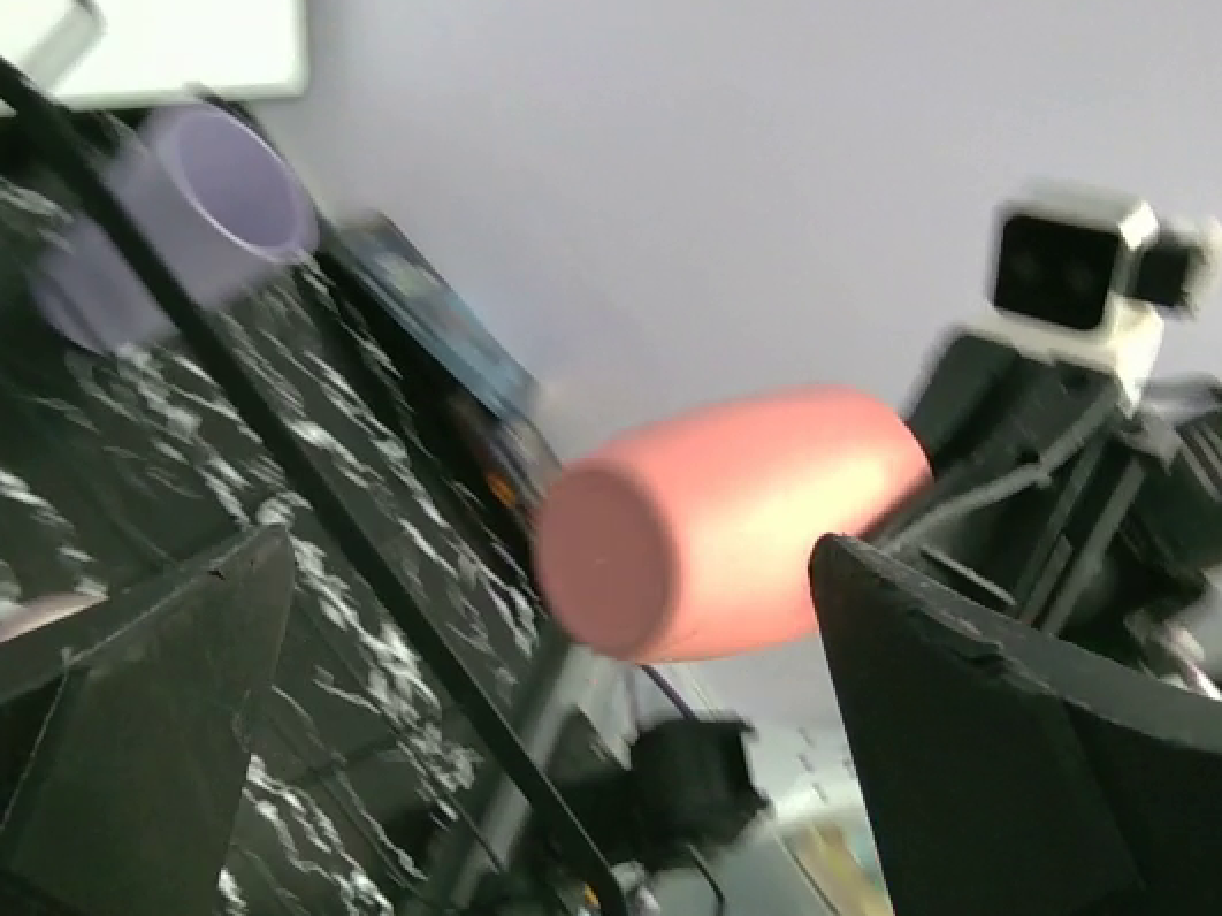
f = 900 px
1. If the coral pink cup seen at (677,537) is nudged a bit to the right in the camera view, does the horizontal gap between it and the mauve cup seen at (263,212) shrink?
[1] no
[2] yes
[1]
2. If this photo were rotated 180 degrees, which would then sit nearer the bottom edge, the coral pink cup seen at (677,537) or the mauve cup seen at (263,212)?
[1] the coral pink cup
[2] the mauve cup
[2]
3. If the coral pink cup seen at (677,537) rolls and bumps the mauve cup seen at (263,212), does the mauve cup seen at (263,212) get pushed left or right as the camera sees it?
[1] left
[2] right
[1]
